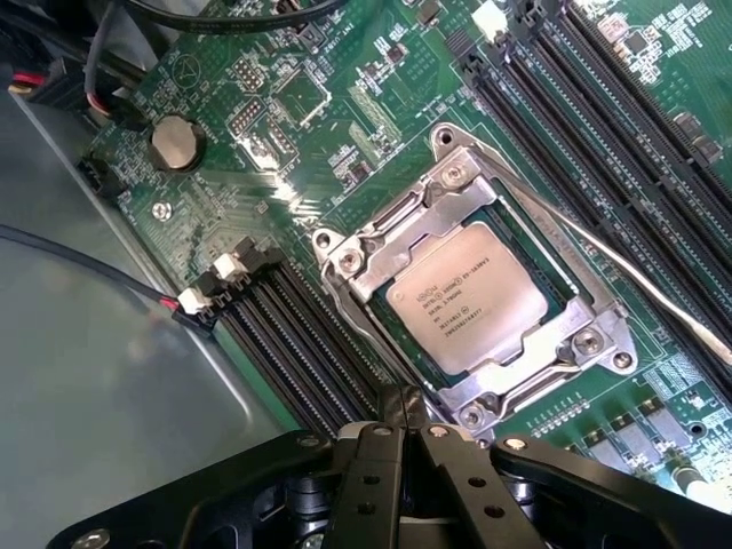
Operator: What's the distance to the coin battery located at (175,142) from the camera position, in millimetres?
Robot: Close to 173 millimetres.
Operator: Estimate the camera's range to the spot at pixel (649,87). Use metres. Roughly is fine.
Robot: The depth is 0.14 metres.
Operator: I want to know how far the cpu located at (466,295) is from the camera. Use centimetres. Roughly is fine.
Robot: It's about 15 centimetres away.
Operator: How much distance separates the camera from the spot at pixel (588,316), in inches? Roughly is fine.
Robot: Estimated at 6 inches.
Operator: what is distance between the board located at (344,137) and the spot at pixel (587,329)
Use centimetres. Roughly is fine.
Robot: Looks like 10 centimetres.
